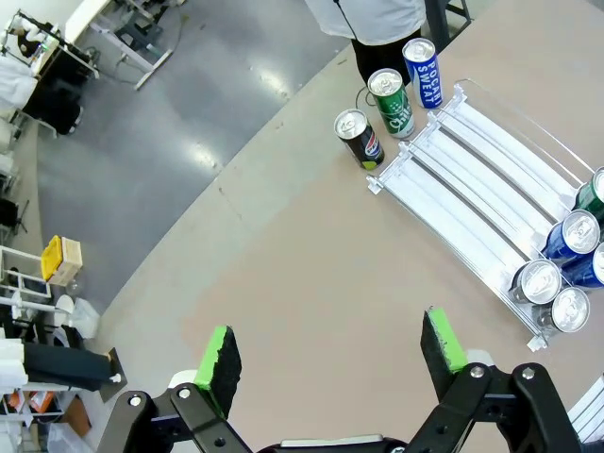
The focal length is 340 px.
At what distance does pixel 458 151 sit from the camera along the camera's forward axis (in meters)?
0.51

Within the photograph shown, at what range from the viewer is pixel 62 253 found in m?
2.26

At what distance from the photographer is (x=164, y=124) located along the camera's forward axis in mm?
2344

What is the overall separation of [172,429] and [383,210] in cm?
49.8

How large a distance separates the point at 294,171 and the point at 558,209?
4.591ft

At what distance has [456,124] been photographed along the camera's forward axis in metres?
0.53

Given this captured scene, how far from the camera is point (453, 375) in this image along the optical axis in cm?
9.9

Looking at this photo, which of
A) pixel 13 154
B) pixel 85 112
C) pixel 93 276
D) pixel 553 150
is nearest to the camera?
pixel 553 150

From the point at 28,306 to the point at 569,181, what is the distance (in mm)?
2917

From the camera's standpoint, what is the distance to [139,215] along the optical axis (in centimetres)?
218.7

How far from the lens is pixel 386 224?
544mm

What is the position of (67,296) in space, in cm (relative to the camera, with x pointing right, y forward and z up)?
(-191.1, 229.9, -53.9)

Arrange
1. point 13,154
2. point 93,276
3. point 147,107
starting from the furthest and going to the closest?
point 13,154
point 147,107
point 93,276

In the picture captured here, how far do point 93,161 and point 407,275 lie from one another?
10.305ft

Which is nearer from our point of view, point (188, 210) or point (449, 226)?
point (449, 226)

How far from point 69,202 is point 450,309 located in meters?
3.40

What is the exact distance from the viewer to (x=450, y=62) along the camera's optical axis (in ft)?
1.84

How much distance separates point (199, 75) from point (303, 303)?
2324mm

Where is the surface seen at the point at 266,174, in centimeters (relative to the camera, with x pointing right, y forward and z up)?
(-18.5, 179.7, 30.2)

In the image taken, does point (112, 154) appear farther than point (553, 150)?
Yes

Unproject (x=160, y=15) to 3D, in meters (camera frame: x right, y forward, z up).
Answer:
(-1.583, 3.084, 2.426)

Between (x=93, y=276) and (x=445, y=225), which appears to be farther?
(x=93, y=276)

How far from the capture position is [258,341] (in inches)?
23.29
